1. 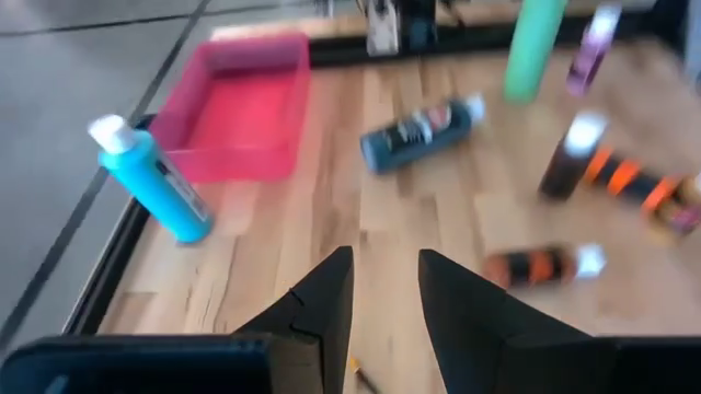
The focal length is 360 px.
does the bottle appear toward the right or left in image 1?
left

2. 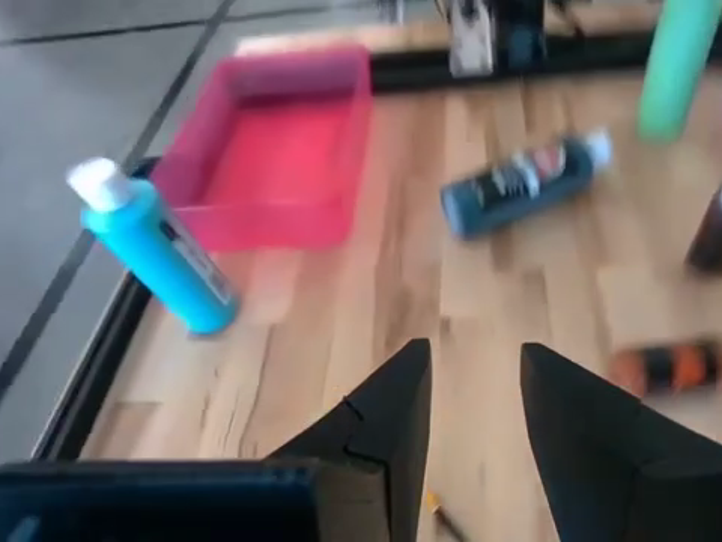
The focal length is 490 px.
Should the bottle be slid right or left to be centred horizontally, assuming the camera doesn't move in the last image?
right

